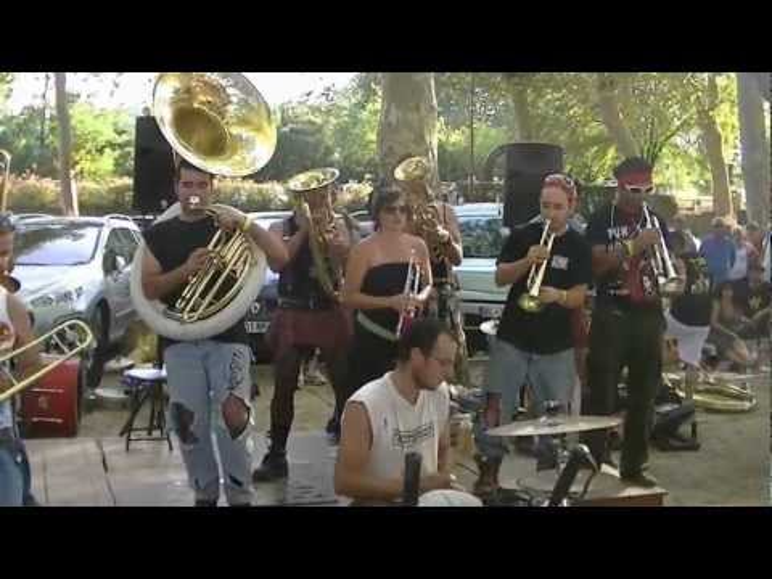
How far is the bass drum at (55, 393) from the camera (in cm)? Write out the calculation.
Edges: (73, 357), (73, 436)
Physical span ≈ 30.4 cm
Span in the image = 436 - 357 = 79 px
Focal length ≈ 1080 px
Distance = focal length * physical span / span in the image = 1080 * 30.4 / 79 = 415.6 cm
